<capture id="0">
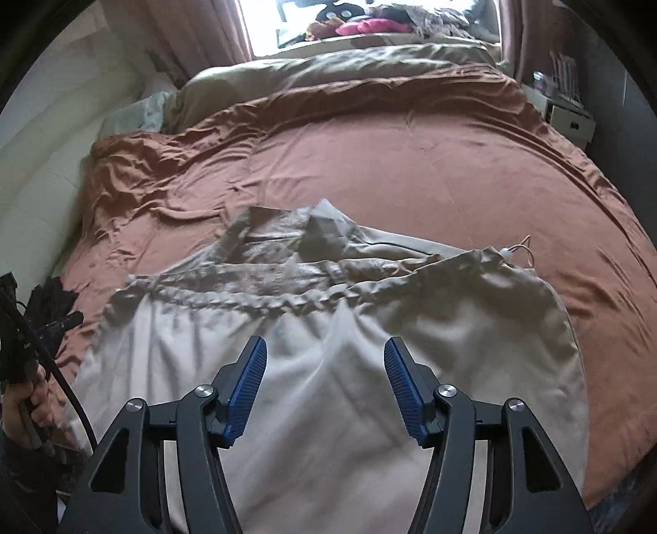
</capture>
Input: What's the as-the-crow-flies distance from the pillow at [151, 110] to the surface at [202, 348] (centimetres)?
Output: About 108.5 cm.
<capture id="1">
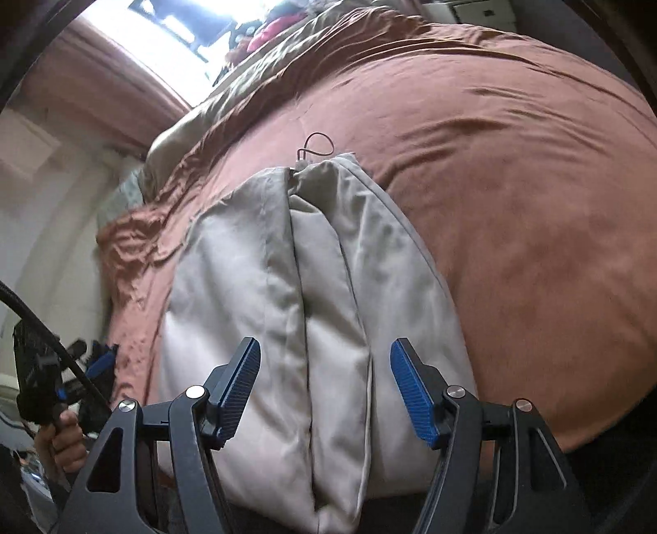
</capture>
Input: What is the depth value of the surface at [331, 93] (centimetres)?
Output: About 47.1 cm.
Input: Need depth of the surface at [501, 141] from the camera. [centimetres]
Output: About 17.8 cm.
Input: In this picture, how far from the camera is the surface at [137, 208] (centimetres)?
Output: About 95.8 cm.
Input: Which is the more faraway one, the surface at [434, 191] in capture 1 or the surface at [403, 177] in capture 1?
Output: The surface at [403, 177] in capture 1.
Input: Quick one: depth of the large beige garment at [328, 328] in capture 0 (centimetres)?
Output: About 26.9 cm.
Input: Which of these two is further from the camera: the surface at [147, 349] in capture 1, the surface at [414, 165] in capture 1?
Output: The surface at [147, 349] in capture 1.
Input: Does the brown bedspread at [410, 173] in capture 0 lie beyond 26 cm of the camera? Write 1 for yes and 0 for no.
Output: 1
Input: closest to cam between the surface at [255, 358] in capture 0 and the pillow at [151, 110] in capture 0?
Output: The surface at [255, 358] in capture 0.
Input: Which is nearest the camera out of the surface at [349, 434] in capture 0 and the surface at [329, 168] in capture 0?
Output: The surface at [349, 434] in capture 0.
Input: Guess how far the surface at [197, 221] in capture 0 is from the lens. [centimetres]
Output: About 49.5 cm.
